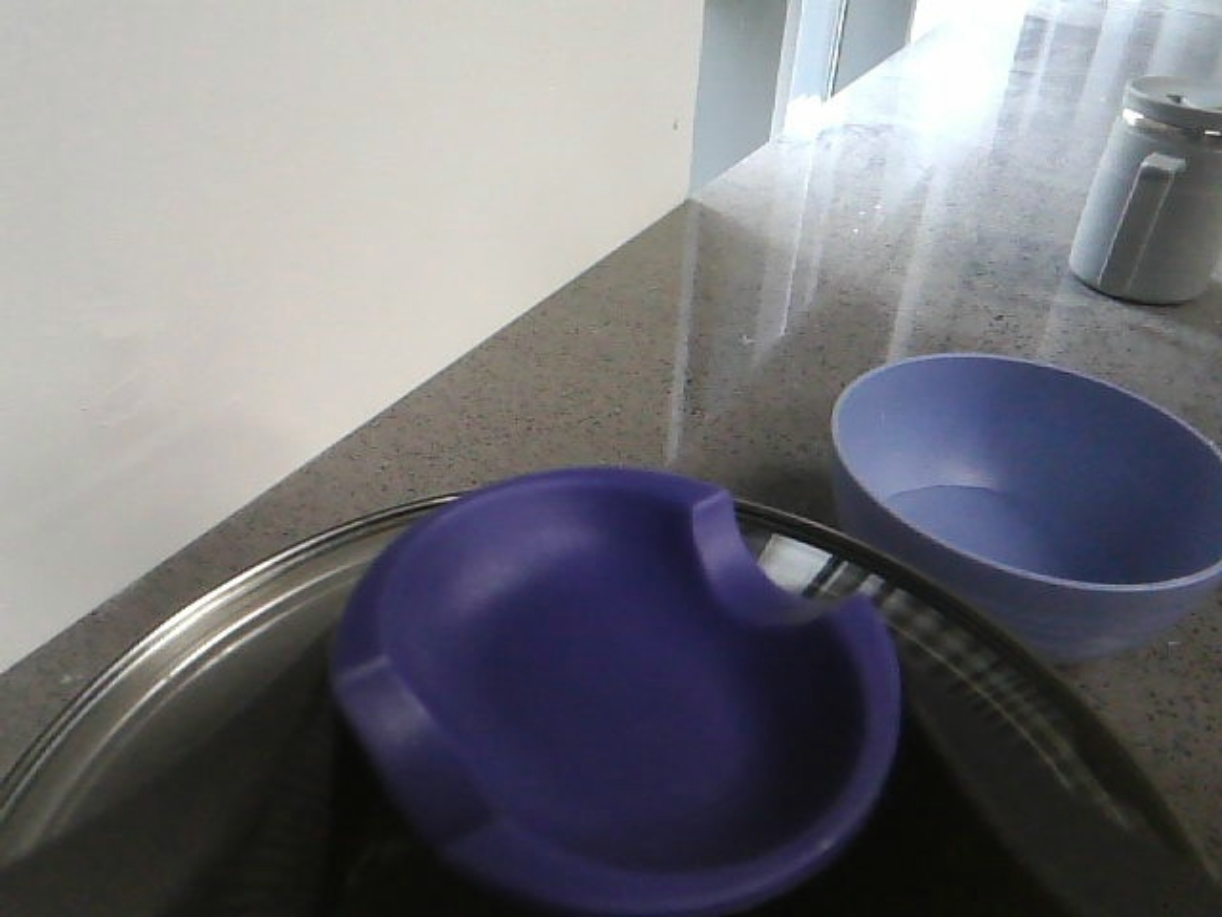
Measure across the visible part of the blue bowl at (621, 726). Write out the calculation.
Physical size ~ 5.7 cm
Edges: (404, 535), (827, 862)
Size in pixels = sqrt((827 - 404)**2 + (862 - 535)**2) = 535 px
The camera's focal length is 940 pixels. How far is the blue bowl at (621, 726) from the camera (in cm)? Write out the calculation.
Depth = focal length * physical size / size in pixels = 940 * 5.7 / 535 = 10.0 cm
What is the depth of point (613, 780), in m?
0.098
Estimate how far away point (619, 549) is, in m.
0.120
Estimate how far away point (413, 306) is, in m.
0.475
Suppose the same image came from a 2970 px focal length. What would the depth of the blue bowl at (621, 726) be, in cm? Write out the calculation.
Depth = focal length * physical size / size in pixels = 2970 * 5.7 / 535 = 31.6 cm
